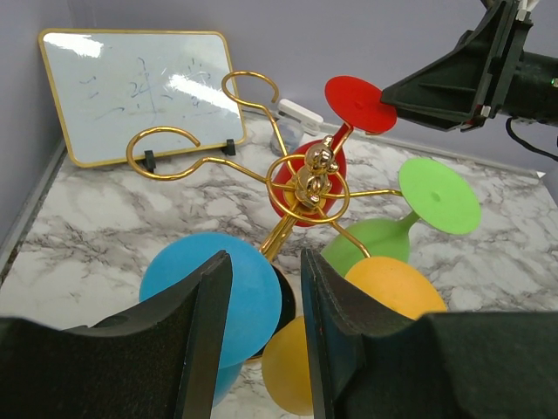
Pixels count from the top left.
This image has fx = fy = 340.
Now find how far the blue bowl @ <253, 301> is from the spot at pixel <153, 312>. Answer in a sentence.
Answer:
The estimated distance from the blue bowl @ <253, 301> to the spot at pixel <153, 312> is 10.9cm.
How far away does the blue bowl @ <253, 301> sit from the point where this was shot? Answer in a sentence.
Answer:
Looking through the camera, the blue bowl @ <253, 301> is about 18.5cm away.
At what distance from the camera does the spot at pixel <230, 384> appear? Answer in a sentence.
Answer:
The range from the camera to the spot at pixel <230, 384> is 27.0cm.
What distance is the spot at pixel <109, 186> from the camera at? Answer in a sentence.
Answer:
By my estimate, the spot at pixel <109, 186> is 54.6cm from the camera.
